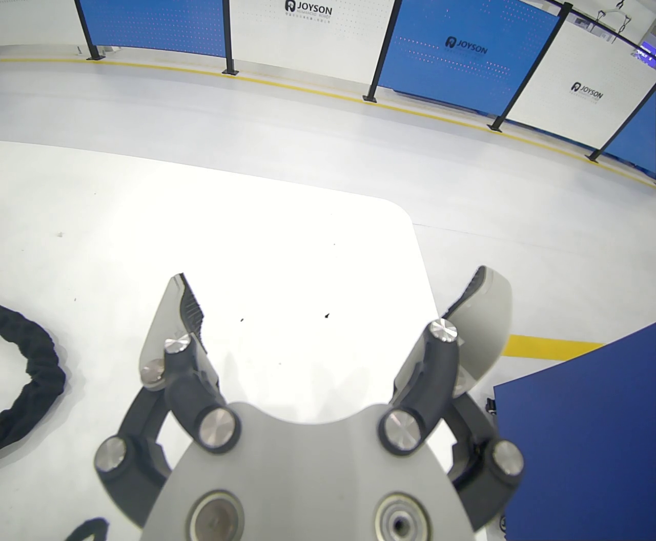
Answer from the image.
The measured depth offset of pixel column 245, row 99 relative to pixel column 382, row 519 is 203cm.
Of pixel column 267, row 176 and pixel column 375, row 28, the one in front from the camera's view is pixel column 267, row 176.
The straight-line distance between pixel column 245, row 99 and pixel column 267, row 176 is 111cm.
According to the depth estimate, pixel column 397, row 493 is 5cm from the camera.
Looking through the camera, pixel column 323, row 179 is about 156cm away.
